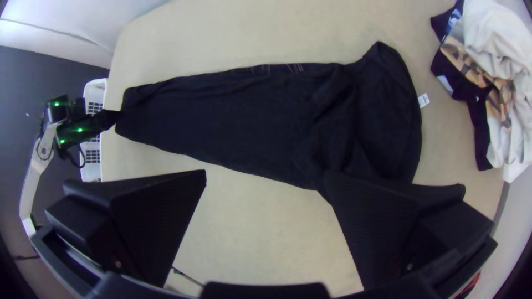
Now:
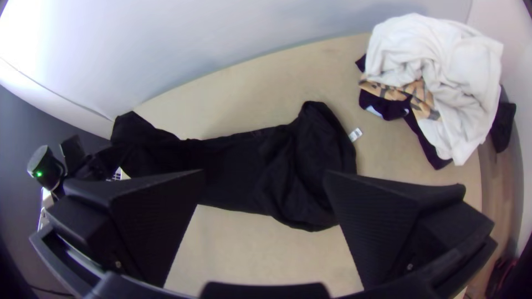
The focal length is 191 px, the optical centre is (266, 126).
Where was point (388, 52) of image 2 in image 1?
[496, 37]
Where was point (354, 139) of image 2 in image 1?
[421, 105]
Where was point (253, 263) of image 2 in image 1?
[266, 238]
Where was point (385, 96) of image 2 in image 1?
[467, 74]
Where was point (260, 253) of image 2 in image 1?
[277, 228]
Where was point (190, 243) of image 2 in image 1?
hidden
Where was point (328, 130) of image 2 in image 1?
[405, 90]
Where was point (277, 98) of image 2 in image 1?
[329, 25]
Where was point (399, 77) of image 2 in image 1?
[496, 67]
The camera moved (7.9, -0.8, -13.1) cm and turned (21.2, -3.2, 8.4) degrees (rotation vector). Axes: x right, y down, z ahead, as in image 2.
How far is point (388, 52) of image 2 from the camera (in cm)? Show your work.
Same point in image 1: (496, 37)
Lens distortion: too large to triangulate
Depth by eye ≈ 21.8 cm
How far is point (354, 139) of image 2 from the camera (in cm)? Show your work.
Same point in image 1: (421, 105)
Lens distortion: too large to triangulate
Depth by eye ≈ 34.1 cm
